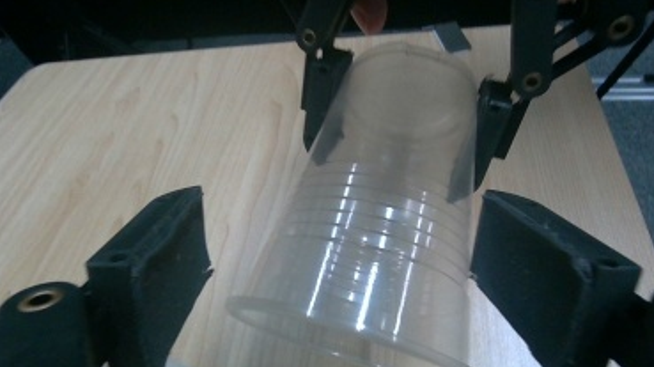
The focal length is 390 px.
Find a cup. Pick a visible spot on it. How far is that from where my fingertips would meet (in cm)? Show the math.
Where the fingertips would meet: at (337, 226), depth ~ 11.4 cm
Cup: at (355, 291), depth ~ 8.1 cm
Forward = object depth - fingertip depth = 8.1 - 11.4 = -3.3 cm
Right of the fingertips ~ 0.1 cm
Down from the fingertips ~ 1.2 cm
Total distance = sqrt(forward**2 + right**2 + down**2) = sqrt((-3.3)**2 + 0.1**2 + 1.2**2) = 3.5 cm
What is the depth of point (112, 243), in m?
0.072
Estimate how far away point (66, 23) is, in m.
1.209
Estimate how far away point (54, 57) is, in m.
1.261
